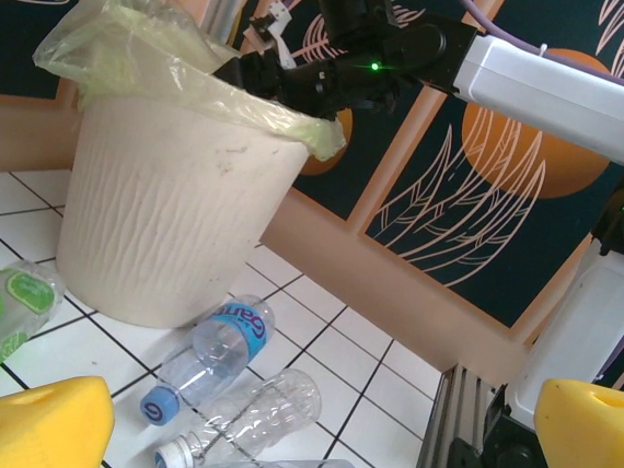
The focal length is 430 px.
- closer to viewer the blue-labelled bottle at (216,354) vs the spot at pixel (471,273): the blue-labelled bottle at (216,354)
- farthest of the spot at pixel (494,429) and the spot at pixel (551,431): the spot at pixel (494,429)
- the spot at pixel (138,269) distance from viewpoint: 465 mm
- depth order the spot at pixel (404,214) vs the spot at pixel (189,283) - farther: the spot at pixel (404,214)
